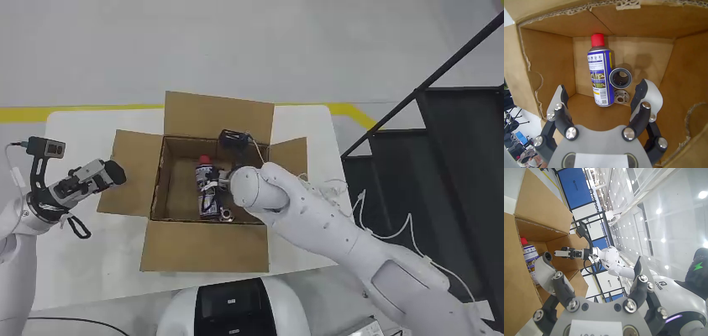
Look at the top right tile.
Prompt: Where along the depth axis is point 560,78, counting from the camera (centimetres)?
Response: ~22.8 centimetres

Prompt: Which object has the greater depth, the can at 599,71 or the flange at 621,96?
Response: The flange

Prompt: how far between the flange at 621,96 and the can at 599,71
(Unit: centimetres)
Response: ~11.0 centimetres

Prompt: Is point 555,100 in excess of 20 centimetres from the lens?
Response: No

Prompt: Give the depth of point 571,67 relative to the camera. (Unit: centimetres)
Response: ~26.4 centimetres

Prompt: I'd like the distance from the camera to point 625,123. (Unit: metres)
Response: ~0.204 metres

